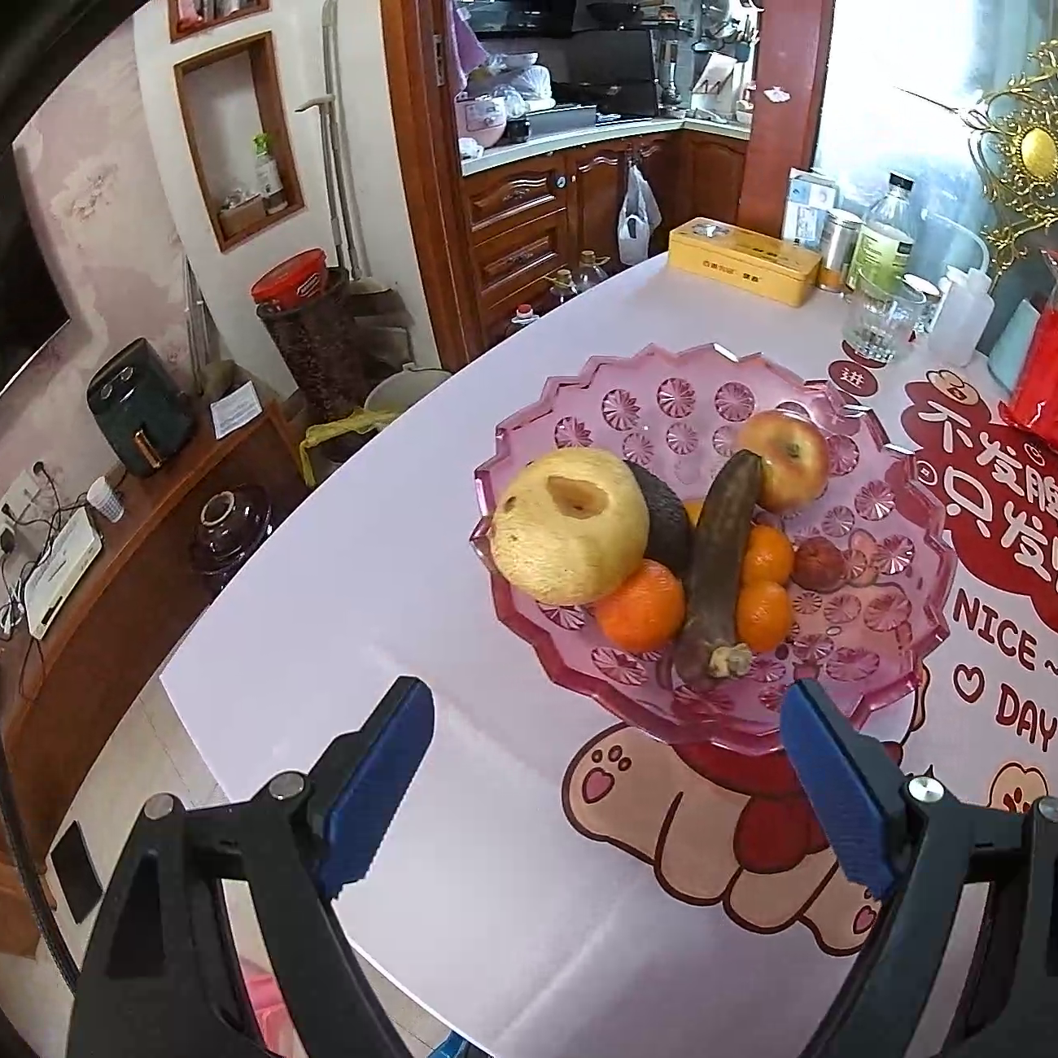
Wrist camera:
By true physical size, the smaller of the pink plastic fruit bowl at (669, 413) and the yellow pear is the yellow pear.
Horizontal move in the image needed to bring the apple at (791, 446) to the yellow pear: left.
Pushing the yellow pear to the pink plastic fruit bowl at (669, 413) moves it, in depth from the camera, farther
The avocado at (669, 523) is offset from the apple at (791, 446), in the camera's directions, by 80 mm to the left, 49 mm down and 22 mm back.
